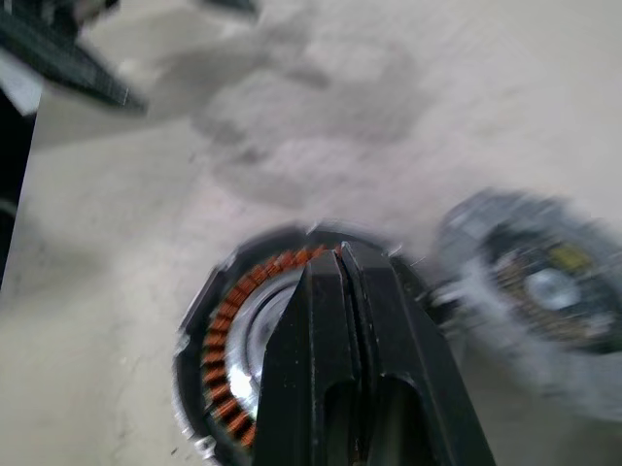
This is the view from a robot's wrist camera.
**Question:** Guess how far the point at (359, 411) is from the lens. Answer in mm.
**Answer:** 60 millimeters.

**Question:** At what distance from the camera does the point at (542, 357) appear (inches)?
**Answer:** 4.7 inches from the camera.

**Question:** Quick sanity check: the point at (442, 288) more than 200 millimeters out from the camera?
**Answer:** no

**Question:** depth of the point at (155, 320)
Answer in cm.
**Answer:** 17.2 centimeters, roughly.

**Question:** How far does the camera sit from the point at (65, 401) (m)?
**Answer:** Estimated at 0.156 meters.

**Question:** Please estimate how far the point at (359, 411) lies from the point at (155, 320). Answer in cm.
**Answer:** Approximately 13.6 centimeters.

